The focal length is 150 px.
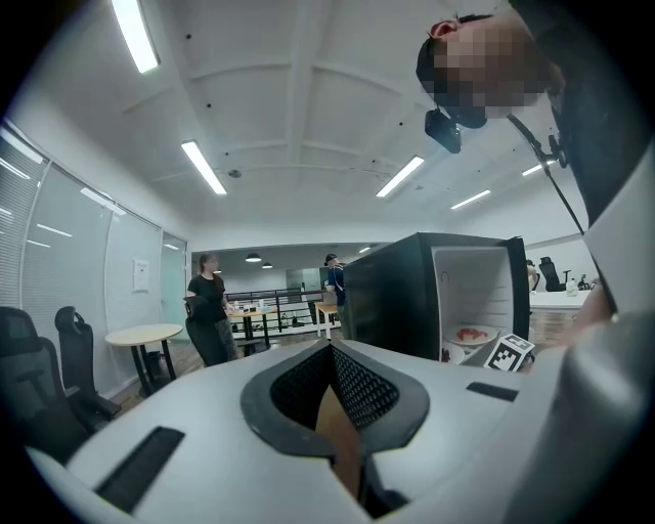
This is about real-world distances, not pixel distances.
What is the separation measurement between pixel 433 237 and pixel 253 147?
341.7cm

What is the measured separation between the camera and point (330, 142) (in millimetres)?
2516

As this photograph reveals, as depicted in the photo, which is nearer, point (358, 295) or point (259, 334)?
point (358, 295)

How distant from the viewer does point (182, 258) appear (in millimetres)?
2749

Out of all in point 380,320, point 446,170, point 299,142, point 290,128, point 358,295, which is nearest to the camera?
point 380,320

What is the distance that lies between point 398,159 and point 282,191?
2.794 metres

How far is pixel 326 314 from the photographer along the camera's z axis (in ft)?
8.042

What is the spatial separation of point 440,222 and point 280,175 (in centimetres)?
522.3

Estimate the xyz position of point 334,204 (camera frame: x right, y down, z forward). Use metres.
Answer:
(0.186, -1.554, 3.825)

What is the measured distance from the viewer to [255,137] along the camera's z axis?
2146 mm

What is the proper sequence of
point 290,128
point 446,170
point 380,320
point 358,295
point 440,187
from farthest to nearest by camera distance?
point 440,187 → point 446,170 → point 290,128 → point 358,295 → point 380,320

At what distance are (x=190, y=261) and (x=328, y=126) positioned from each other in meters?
4.040

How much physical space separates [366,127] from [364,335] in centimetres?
319.8

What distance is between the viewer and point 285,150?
257.9 cm

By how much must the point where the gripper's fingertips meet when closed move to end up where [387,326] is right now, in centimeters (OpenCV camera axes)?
(11.3, 7.2, 17.6)

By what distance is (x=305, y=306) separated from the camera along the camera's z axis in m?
4.058

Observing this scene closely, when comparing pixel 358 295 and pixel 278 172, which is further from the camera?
pixel 278 172

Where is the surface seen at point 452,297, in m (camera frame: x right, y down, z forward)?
(0.452, 0.118, 0.460)

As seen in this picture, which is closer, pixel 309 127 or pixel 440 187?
pixel 309 127

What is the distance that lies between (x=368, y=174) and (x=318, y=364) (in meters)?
4.030

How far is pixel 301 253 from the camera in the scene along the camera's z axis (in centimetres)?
476.3

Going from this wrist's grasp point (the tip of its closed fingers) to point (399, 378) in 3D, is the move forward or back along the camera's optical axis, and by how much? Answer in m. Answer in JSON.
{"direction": "back", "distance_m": 0.051}

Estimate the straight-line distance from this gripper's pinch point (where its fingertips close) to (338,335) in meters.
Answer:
3.477

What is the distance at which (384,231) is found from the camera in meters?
4.094

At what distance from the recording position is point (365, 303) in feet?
1.227

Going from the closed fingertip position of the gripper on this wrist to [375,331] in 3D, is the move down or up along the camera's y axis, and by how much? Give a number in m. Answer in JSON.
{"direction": "down", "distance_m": 0.102}

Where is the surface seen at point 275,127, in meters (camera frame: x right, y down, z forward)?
(-0.858, -2.307, 2.028)
